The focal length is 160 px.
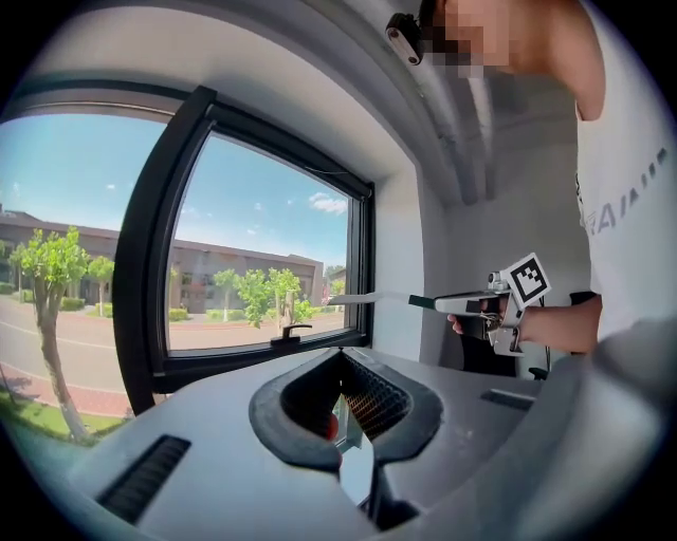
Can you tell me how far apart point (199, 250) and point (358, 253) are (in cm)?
70.7

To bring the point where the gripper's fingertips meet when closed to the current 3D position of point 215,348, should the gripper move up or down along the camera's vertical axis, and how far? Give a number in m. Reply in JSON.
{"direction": "down", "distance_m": 0.208}

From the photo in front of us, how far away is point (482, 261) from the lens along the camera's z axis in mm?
1195

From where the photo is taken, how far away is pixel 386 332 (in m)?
0.756

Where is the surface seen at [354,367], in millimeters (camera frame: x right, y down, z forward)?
(11, 61, 89)

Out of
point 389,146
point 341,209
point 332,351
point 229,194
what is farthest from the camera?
point 341,209

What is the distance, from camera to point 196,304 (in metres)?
0.393

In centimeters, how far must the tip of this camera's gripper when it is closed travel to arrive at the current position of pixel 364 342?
77.9

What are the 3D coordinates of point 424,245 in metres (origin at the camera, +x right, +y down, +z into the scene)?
(0.402, -0.106, 0.686)

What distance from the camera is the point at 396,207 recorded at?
0.785 meters

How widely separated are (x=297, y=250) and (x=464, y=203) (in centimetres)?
172.1

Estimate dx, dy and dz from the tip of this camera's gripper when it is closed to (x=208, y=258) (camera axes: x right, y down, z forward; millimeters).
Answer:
(-415, -86, 318)

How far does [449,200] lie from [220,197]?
71.94 inches

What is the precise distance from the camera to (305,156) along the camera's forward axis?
575 millimetres

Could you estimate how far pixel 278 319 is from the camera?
1.953ft

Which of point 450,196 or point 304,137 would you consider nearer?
point 304,137

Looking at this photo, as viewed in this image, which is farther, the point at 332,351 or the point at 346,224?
the point at 346,224

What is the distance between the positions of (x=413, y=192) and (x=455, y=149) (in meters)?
0.539

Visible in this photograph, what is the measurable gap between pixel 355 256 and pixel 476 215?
140.0cm

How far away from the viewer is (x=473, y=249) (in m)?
1.272

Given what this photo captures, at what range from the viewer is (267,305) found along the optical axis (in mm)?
564

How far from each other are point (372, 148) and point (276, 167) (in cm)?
44.4

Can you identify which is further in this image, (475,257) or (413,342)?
(475,257)

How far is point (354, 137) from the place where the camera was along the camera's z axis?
22.94 inches

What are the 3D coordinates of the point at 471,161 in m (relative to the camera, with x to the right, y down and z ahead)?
(0.935, -0.755, 0.803)

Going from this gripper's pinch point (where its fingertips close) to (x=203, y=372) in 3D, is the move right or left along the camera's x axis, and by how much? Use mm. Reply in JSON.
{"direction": "left", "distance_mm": 391}

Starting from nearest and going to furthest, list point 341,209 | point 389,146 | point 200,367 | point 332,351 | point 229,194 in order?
1. point 332,351
2. point 200,367
3. point 229,194
4. point 389,146
5. point 341,209
